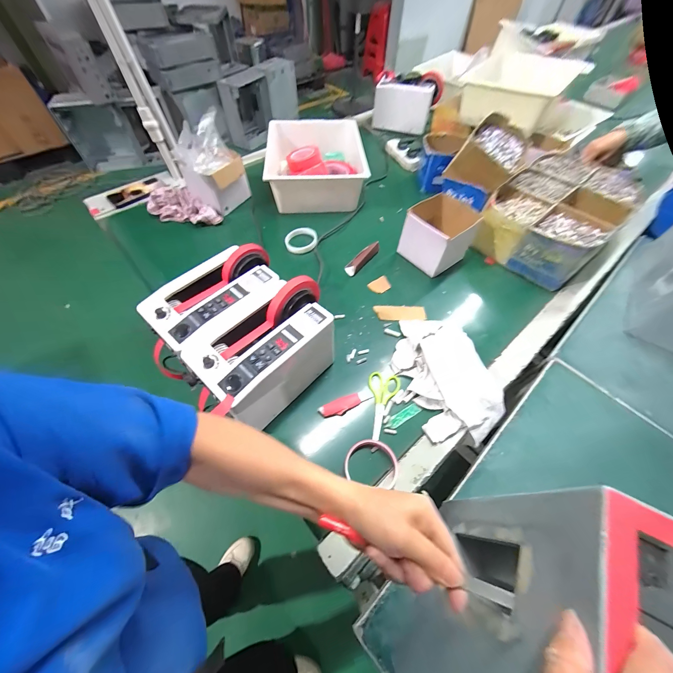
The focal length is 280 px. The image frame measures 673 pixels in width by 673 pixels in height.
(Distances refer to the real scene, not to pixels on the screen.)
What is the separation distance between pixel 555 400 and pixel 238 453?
22.89 inches

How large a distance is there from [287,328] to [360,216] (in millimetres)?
553

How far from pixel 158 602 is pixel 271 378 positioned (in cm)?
29.8

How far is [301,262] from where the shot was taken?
76.5 cm

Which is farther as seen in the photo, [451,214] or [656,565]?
[451,214]

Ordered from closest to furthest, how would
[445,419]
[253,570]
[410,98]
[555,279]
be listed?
[445,419]
[555,279]
[253,570]
[410,98]

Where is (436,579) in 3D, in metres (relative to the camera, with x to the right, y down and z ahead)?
(0.076, 0.185, 0.215)

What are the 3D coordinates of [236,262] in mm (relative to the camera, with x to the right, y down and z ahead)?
(-183, -136, 516)

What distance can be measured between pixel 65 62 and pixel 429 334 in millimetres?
2654

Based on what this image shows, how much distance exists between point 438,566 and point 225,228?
0.920 m

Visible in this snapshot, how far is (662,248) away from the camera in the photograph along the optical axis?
680 millimetres

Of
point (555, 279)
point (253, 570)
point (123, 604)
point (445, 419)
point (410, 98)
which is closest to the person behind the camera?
point (123, 604)

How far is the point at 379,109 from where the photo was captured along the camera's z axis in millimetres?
1144

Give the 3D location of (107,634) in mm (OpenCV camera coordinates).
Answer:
(-154, 200, 190)

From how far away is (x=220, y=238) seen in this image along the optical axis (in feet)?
2.932

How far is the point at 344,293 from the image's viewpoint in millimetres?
680

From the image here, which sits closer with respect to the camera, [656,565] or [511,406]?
[656,565]

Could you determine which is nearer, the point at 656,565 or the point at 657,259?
the point at 656,565

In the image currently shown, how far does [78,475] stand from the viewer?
20.3 cm

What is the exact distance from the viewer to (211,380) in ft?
1.334

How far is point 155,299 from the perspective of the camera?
47.6 cm

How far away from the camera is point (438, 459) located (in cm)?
47.1

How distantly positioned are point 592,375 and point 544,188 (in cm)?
48.7
